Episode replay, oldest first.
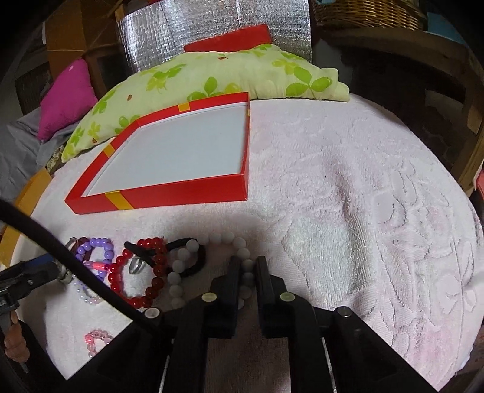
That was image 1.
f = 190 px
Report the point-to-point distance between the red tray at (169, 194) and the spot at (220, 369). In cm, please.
14.7 centimeters
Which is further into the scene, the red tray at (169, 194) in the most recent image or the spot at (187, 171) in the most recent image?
the spot at (187, 171) in the most recent image
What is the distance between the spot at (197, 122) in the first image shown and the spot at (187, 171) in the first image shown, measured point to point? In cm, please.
14.3 centimeters
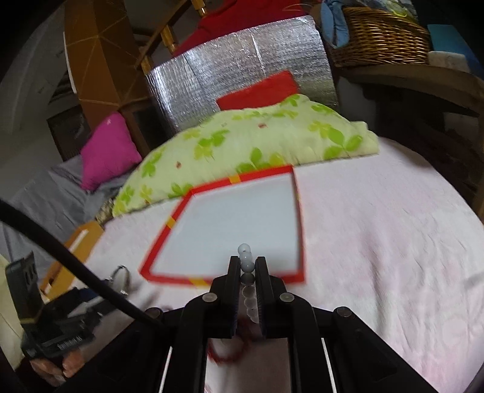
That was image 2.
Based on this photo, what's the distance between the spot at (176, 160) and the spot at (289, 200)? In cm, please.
35.6 centimeters
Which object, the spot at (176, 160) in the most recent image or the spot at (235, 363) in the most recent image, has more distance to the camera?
the spot at (176, 160) in the most recent image
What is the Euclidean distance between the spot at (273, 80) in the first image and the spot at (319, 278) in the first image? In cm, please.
39.3 centimeters
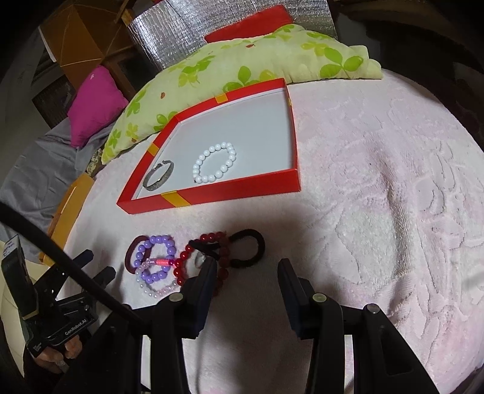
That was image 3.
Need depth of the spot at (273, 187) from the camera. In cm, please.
17.1 centimeters
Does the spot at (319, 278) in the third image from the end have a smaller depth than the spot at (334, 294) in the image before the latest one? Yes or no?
yes
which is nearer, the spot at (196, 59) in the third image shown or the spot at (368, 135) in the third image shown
the spot at (368, 135) in the third image shown
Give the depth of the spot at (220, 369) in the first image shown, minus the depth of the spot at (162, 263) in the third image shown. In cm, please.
-8.6 centimeters
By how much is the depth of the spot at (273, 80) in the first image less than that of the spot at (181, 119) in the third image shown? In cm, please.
6.3 centimeters
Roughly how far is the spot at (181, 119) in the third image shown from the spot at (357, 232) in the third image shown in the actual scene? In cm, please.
42.8 centimeters
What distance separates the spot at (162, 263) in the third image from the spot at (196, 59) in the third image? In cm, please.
55.4 centimeters
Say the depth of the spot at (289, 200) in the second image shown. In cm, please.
33.7 centimeters
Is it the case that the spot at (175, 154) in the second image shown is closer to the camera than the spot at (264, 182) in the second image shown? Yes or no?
no
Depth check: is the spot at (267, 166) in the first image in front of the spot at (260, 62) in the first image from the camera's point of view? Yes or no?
yes
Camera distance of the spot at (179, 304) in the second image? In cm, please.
23.7 centimeters
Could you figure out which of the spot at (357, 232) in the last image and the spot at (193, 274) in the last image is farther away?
the spot at (193, 274) in the last image
